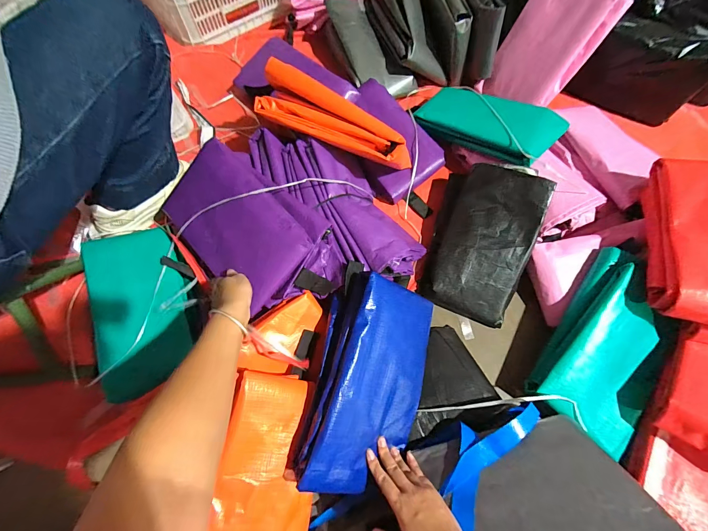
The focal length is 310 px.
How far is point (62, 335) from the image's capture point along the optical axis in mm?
601

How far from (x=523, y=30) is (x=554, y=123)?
26.4cm

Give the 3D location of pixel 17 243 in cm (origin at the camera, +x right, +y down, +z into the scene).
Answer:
(-39.9, -2.6, 36.7)

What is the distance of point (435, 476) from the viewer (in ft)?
1.492

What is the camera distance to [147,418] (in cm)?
25.9

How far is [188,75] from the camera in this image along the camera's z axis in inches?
35.73

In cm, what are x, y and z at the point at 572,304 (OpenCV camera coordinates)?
(41.8, 7.4, 59.4)

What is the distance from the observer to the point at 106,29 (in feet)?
1.263

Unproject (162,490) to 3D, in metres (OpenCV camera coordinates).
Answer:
(-0.140, 0.164, 0.226)

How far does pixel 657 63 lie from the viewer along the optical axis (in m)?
0.743

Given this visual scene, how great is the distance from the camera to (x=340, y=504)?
0.491 meters

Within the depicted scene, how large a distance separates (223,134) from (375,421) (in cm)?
75.6

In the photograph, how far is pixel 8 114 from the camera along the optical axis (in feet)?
1.103

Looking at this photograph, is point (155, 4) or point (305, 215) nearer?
point (305, 215)

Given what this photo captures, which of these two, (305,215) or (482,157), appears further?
(482,157)

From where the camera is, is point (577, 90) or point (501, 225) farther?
point (577, 90)

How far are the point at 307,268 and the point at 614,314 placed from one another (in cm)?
55.0

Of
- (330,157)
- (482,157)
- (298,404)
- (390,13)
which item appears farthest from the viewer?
(390,13)

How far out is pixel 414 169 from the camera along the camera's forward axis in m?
0.715

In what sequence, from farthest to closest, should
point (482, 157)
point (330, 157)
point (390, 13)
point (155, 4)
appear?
1. point (155, 4)
2. point (390, 13)
3. point (482, 157)
4. point (330, 157)

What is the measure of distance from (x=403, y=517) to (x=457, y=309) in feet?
1.171

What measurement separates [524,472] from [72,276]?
3.023ft

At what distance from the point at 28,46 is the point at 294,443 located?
0.589 metres
